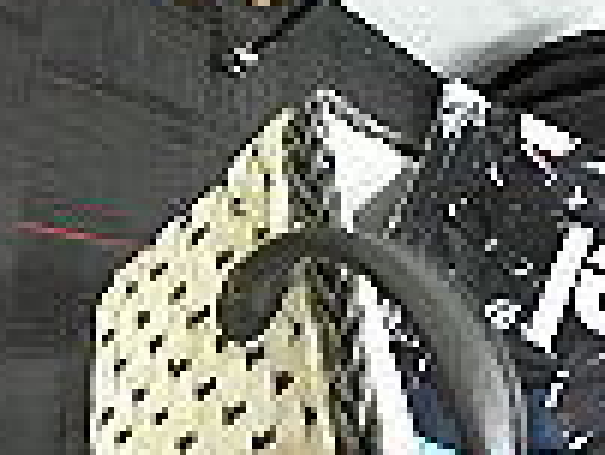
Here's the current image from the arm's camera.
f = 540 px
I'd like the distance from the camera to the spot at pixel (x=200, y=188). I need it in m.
1.31 m
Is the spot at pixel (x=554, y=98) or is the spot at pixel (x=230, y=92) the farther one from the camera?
The spot at pixel (x=554, y=98)
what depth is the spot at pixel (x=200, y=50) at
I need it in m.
1.46 m
